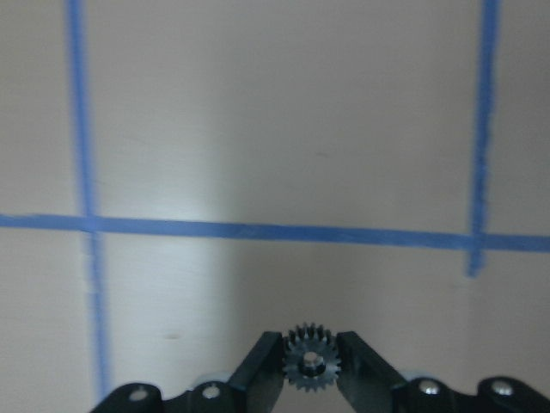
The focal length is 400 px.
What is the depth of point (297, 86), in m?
0.243
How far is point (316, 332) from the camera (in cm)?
15.2
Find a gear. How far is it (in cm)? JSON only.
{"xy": [312, 360], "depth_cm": 13.7}
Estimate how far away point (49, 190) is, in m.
0.265
